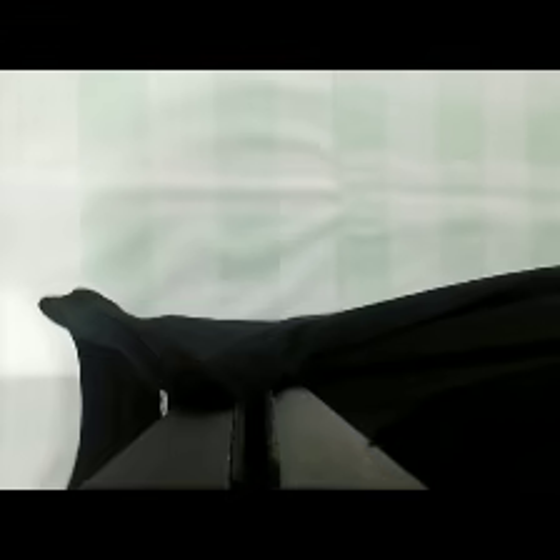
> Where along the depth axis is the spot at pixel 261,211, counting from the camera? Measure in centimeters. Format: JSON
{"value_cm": 35.7}
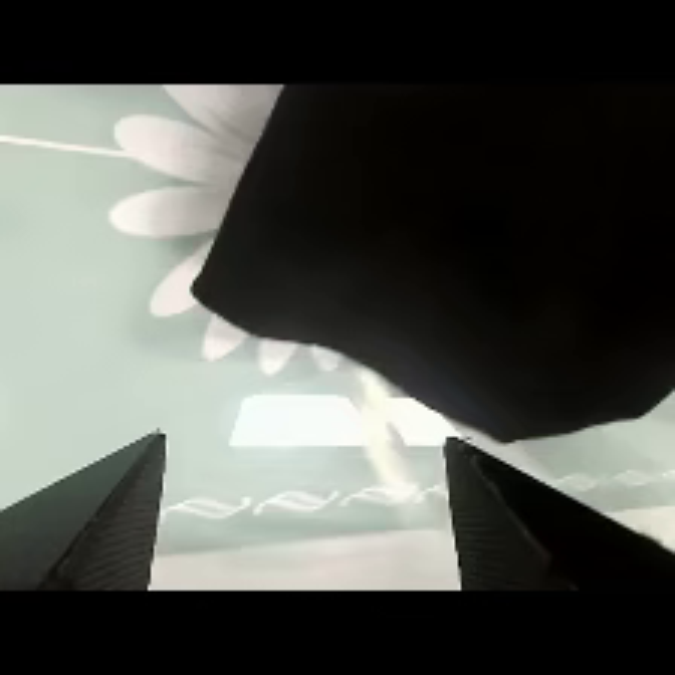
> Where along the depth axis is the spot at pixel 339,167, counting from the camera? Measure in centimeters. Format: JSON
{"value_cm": 20.1}
